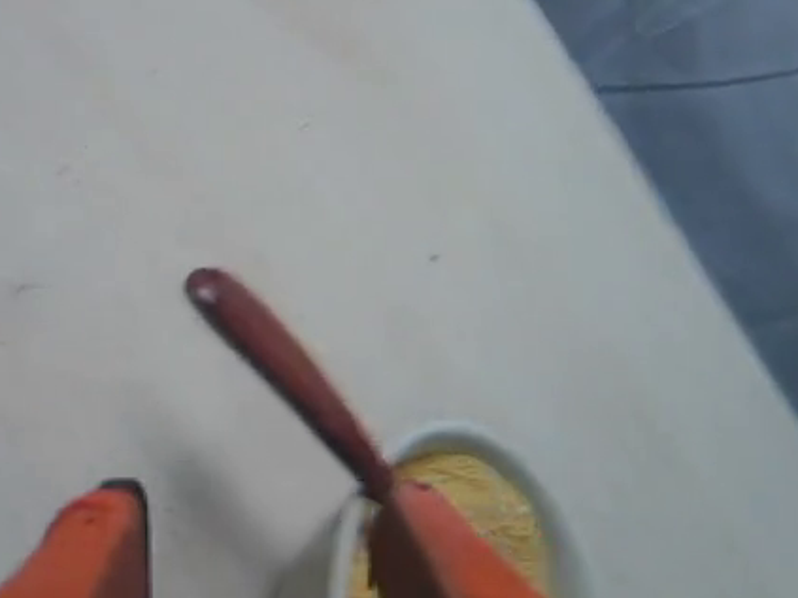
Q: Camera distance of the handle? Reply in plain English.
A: The range from the camera to the handle is 22.1 cm.
